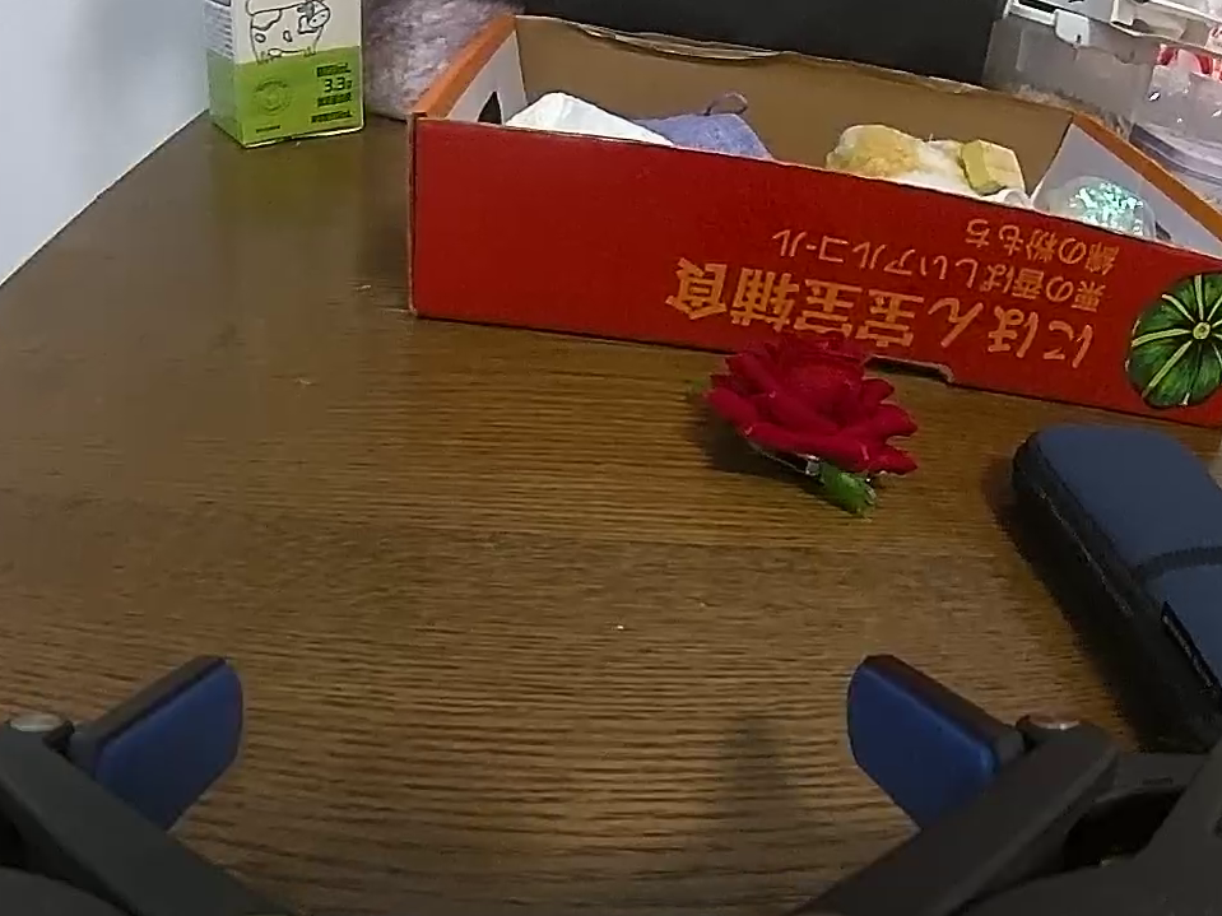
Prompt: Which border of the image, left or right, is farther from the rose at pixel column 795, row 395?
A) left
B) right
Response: A) left

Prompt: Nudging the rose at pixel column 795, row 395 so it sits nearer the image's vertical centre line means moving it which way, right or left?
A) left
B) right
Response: A) left

